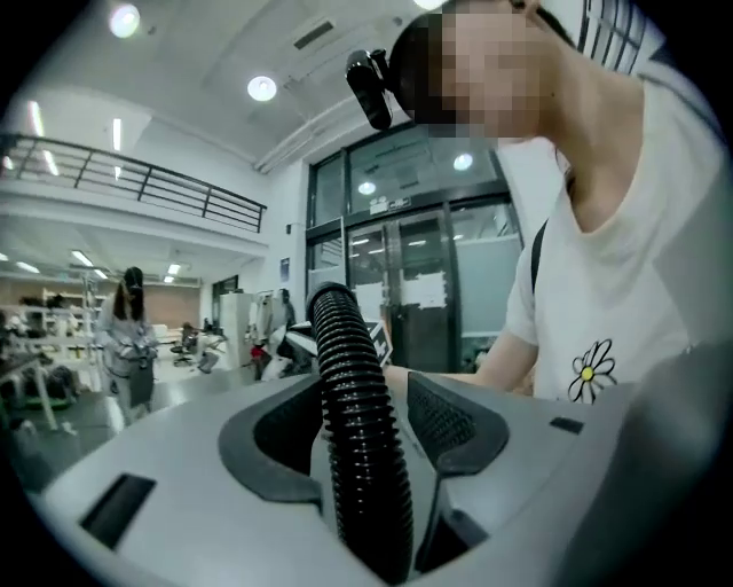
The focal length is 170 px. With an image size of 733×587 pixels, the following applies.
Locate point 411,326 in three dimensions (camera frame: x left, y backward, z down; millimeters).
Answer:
(-675, -2398, 504)

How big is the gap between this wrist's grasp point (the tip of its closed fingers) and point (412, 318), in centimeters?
241.8

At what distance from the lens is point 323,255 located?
3436mm

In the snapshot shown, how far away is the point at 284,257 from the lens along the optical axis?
3.371 meters

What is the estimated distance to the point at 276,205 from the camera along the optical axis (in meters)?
3.705

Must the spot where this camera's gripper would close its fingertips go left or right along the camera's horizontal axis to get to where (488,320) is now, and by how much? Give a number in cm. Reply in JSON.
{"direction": "right", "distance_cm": 161.0}

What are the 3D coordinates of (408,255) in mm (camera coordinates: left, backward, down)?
(-658, -2528, -534)

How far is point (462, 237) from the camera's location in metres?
2.211

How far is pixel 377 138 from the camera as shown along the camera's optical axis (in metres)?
3.034

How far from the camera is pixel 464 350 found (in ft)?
6.774

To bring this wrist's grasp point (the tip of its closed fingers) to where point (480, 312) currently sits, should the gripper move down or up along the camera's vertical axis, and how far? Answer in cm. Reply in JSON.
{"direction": "down", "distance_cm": 23.1}

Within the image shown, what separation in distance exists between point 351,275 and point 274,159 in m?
3.622

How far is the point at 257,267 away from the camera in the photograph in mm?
3884

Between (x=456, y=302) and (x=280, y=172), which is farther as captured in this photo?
(x=280, y=172)

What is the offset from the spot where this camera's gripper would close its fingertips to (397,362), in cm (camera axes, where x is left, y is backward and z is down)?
(-48.8, -231.5, 100.8)

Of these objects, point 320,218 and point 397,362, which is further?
point 320,218

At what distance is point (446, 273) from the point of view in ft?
7.386

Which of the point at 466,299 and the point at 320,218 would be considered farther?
the point at 320,218

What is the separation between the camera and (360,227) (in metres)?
2.974

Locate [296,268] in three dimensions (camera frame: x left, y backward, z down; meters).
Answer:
(1.287, -3.152, -0.415)

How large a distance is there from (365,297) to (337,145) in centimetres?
337.3

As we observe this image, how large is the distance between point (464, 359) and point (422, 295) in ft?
3.461

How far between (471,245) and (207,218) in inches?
172.23

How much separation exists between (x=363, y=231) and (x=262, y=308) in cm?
230.6

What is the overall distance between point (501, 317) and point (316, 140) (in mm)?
4814
